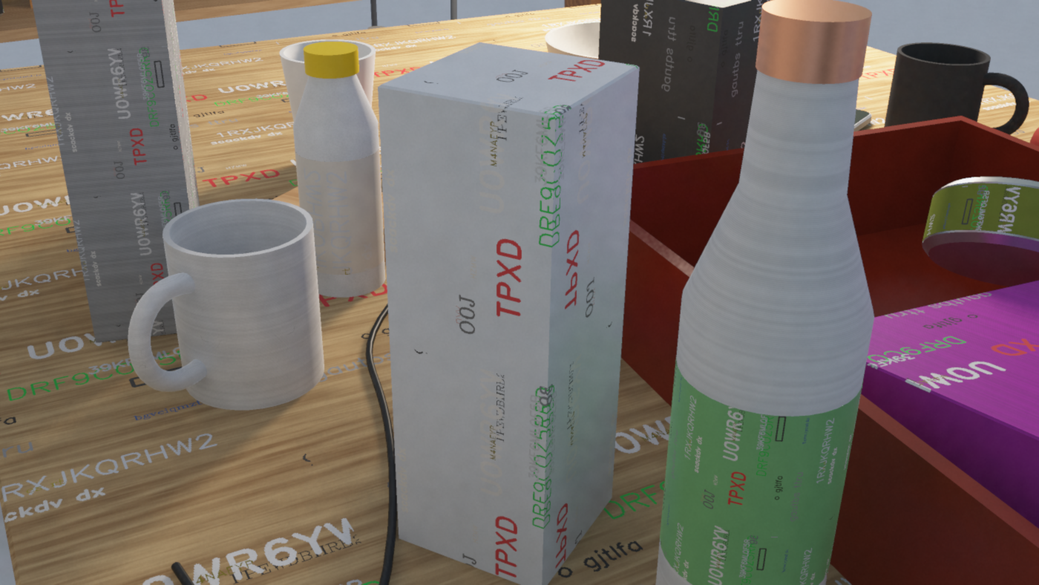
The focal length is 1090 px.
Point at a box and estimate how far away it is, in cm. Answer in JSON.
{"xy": [506, 298], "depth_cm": 37.6}
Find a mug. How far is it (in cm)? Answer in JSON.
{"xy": [947, 85], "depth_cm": 85.2}
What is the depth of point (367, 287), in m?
0.651
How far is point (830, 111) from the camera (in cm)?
30.5
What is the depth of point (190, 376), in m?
0.524
